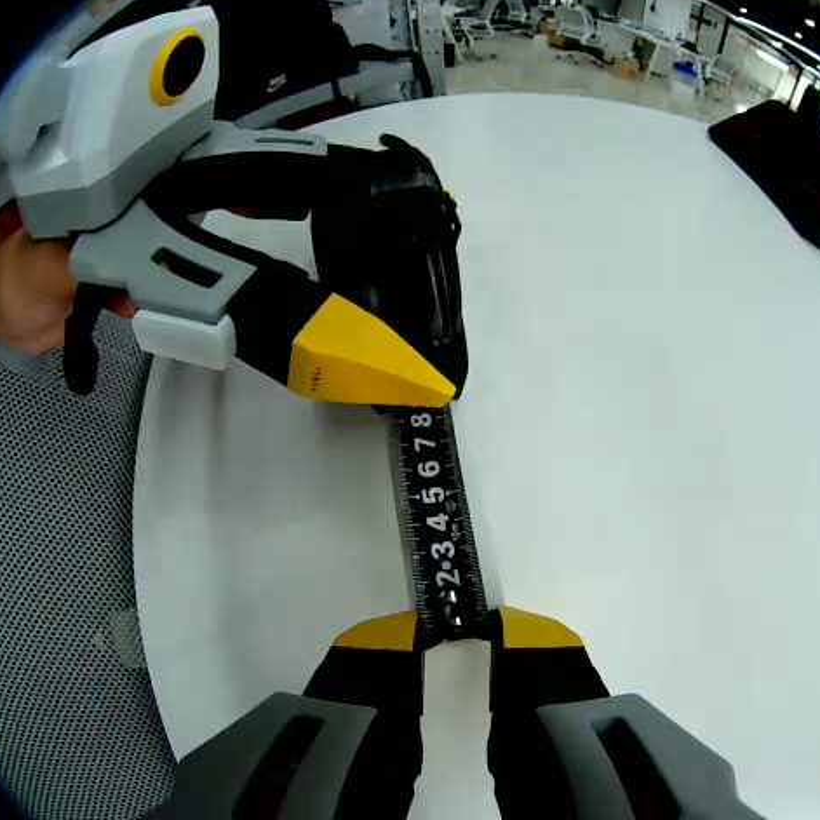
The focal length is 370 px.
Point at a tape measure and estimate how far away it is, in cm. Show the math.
Pixel: (437, 531)
Opposite edges: (400, 530), (468, 517)
Size in pixels = √((468 - 400)² + (530 - 517)²) = 69 px
True size ≈ 2.2 cm
Depth = focal length × true size / size in pixels = 370 × 2.2 / 69 = 11.8 cm
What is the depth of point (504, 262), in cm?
18.2
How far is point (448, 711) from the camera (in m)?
0.109
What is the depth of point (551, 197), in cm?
20.4
